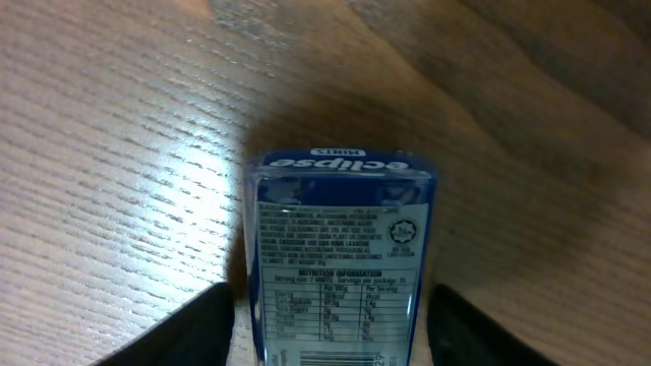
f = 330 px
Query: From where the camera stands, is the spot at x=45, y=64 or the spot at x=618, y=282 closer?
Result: the spot at x=45, y=64
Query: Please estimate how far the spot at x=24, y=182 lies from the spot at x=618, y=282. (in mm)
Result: 171 mm
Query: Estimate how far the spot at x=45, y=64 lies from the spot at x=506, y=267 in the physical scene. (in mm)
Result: 132 mm
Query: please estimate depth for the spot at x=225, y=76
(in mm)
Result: 79 mm
